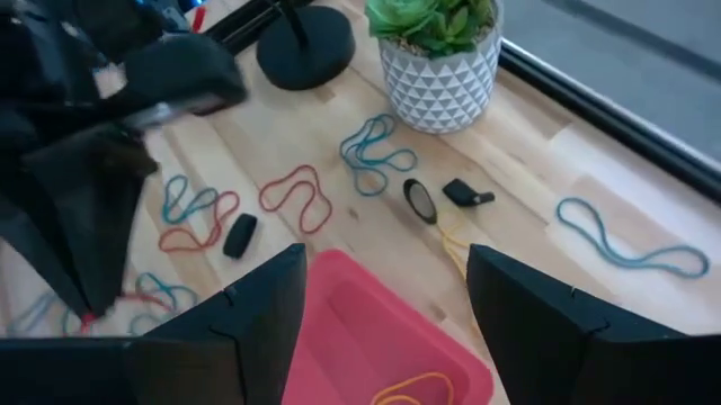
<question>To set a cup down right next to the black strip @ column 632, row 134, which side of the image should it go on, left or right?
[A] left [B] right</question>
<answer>[B]</answer>
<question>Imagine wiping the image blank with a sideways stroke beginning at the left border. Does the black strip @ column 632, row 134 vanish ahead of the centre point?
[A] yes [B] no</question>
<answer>[B]</answer>
